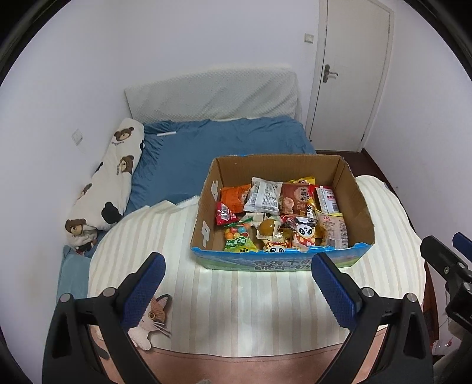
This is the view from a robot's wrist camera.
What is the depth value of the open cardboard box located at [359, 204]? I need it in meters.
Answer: The depth is 0.310 meters.
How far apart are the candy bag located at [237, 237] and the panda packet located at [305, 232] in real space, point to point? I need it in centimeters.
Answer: Around 13.6 centimeters, point to point.
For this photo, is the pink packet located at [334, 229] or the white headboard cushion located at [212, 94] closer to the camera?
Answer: The pink packet, I think.
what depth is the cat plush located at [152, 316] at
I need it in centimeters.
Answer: The depth is 28.7 centimeters.
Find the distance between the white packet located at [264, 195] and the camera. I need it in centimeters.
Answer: Looks like 39.4 centimeters.
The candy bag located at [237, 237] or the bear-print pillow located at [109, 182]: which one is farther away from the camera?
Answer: The bear-print pillow sits farther back.
